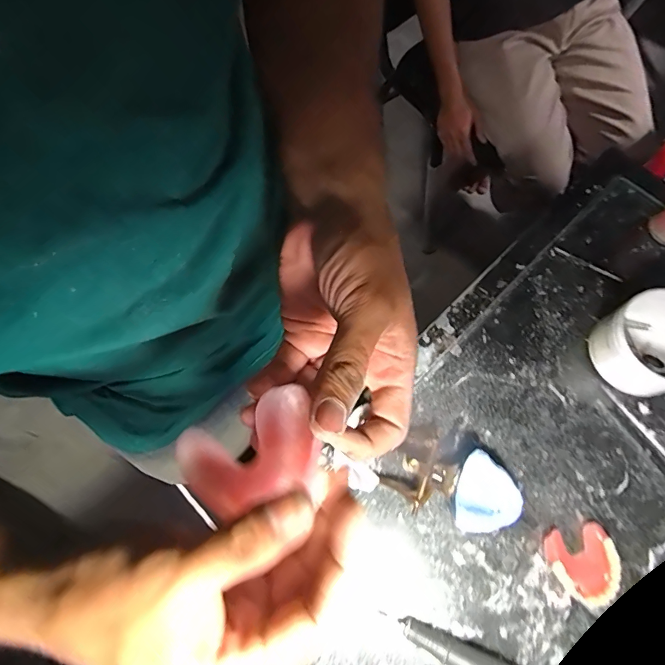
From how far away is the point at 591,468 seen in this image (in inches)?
15.62

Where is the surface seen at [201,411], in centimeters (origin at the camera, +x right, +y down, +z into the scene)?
(-13.9, 8.4, 43.9)

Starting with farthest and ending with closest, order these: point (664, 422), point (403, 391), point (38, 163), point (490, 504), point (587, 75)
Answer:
point (587, 75) → point (664, 422) → point (490, 504) → point (403, 391) → point (38, 163)

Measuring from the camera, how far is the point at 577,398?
0.419m

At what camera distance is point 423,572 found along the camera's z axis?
374mm

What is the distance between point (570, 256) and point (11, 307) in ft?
1.652

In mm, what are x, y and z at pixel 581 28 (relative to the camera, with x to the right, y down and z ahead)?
(523, -639, 873)

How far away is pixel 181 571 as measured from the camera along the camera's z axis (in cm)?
15.2

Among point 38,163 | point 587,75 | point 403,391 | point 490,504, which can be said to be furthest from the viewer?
point 587,75

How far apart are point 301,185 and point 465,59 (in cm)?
92.6

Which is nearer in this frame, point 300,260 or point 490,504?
point 300,260

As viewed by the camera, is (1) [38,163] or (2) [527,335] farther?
(2) [527,335]

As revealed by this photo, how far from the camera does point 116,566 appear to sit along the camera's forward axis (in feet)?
0.521

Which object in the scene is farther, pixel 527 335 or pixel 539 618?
pixel 527 335

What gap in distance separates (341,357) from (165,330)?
11.9 cm

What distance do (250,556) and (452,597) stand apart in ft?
0.974

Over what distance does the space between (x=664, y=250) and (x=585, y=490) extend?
0.288 m

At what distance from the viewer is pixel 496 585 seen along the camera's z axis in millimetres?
368

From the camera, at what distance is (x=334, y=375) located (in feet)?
0.582

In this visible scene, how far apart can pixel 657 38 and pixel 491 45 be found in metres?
1.149

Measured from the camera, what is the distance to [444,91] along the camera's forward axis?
0.955 metres

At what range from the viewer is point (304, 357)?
235mm

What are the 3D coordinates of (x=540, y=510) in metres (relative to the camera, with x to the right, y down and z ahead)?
(0.194, 0.166, 0.387)
